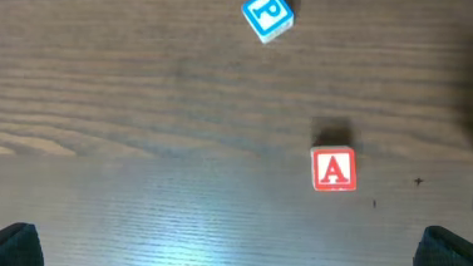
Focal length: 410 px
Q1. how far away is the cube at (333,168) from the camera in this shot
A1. 299 millimeters.

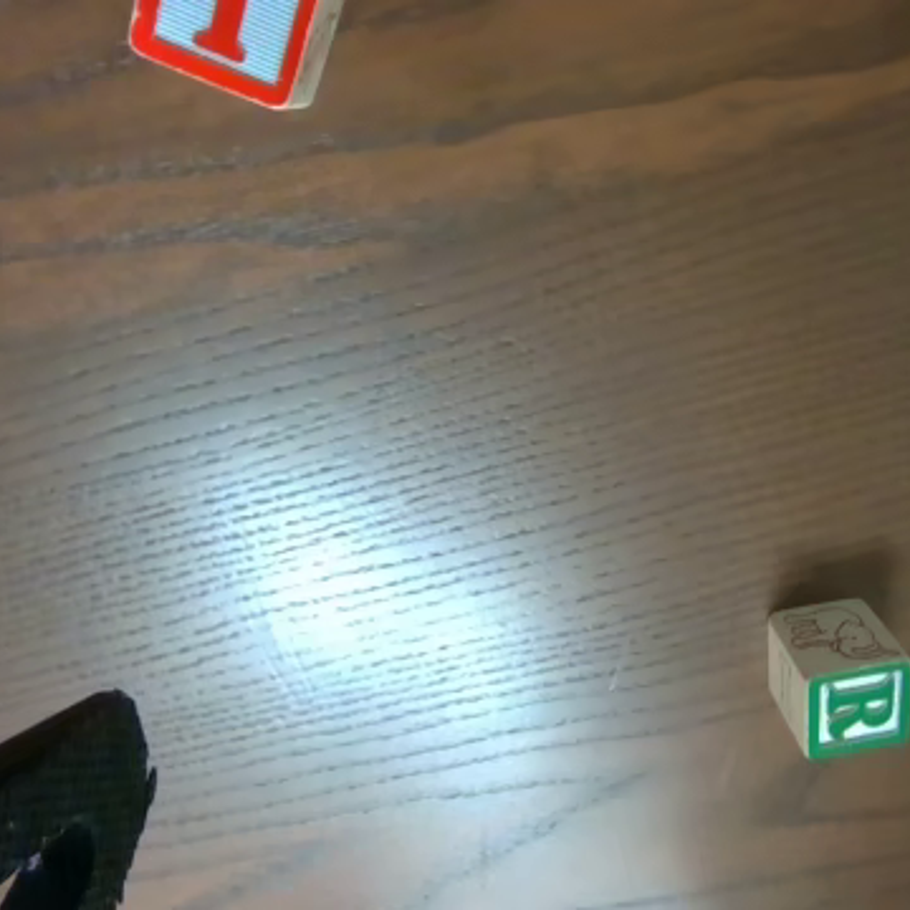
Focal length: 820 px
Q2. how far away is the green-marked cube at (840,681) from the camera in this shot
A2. 220 millimeters.

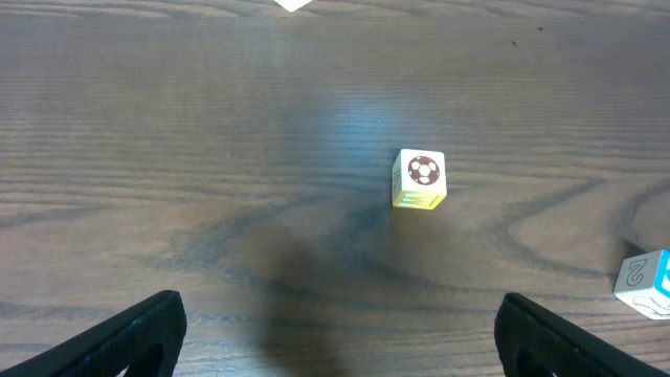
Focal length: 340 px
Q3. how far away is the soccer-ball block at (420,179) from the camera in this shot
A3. 219 millimeters.

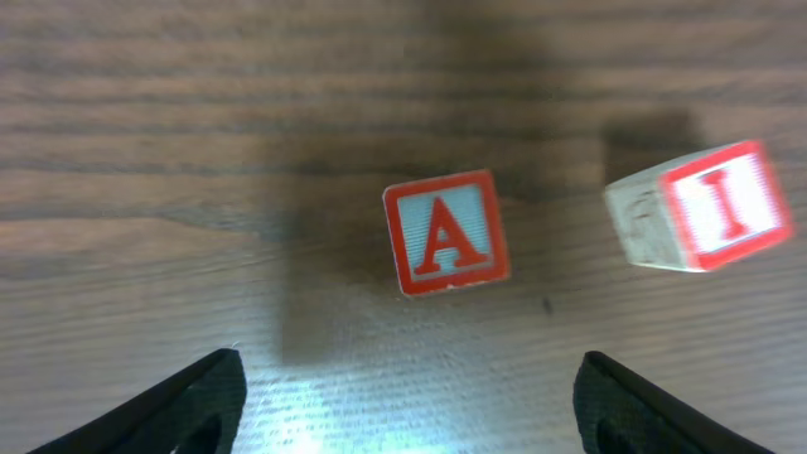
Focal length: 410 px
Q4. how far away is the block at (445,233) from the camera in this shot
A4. 109 millimeters.

